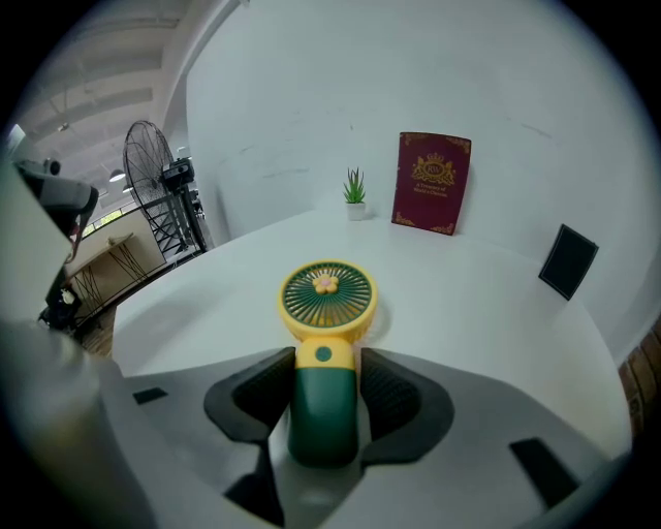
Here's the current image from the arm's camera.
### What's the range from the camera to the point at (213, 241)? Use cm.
About 133.1 cm.

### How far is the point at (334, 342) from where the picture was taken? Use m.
About 0.098 m.

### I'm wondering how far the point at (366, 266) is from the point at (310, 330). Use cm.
About 14.5 cm.

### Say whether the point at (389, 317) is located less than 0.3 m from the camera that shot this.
Yes.

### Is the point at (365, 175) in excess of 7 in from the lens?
Yes.

